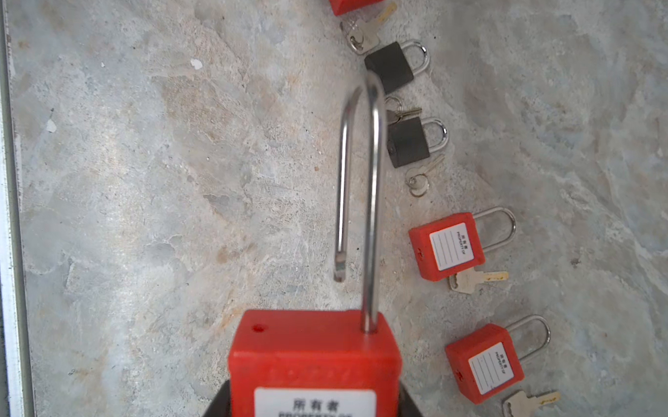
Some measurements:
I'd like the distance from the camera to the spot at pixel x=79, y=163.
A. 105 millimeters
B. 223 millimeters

B

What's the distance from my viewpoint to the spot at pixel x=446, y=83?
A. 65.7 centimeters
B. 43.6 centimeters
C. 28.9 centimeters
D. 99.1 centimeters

C

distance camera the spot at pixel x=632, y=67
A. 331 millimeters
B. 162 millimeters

A

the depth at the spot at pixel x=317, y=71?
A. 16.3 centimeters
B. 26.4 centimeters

B

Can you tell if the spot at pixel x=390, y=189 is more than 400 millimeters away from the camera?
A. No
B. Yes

A

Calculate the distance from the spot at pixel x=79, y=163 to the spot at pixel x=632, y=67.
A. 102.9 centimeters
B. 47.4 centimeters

B

